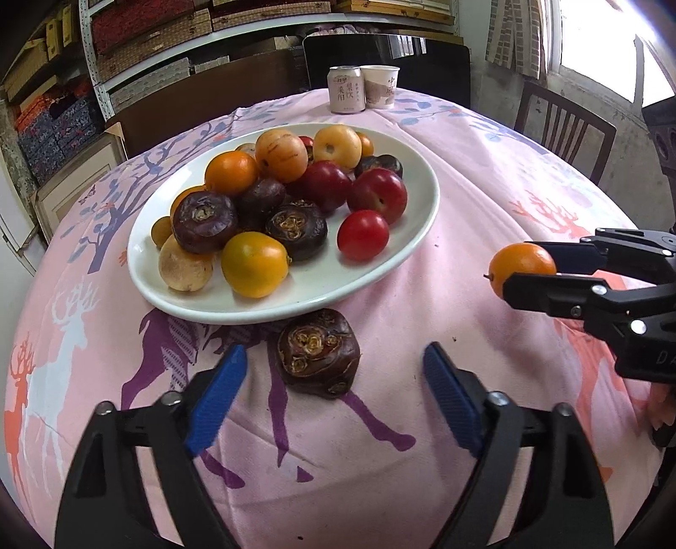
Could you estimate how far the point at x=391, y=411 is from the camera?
Depth: 112 millimeters.
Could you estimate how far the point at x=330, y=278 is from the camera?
Depth: 157 millimeters.
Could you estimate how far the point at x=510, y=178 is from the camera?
Depth: 224 millimeters.
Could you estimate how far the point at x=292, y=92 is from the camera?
Depth: 948 millimeters.
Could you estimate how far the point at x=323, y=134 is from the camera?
Depth: 188 millimeters.
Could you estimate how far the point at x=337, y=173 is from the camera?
Depth: 175 millimeters.
